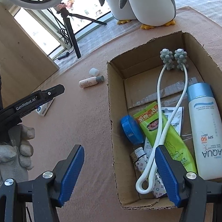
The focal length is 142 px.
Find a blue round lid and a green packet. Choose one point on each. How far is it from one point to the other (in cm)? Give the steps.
Blue round lid: pixel (131, 130), depth ≈ 19.9 cm
Green packet: pixel (168, 138), depth ≈ 19.4 cm
Difference across the image ≈ 5.6 cm
Depth difference = 19.9 - 19.4 = 0.5 cm
Total distance = √(difference across the image² + depth difference²) = √(5.6² + 0.5²) = 5.6 cm
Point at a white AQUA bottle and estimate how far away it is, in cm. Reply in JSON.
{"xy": [207, 130], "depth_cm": 15.7}
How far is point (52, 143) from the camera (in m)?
0.35
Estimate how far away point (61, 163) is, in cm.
8.6
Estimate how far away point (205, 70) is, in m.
0.20
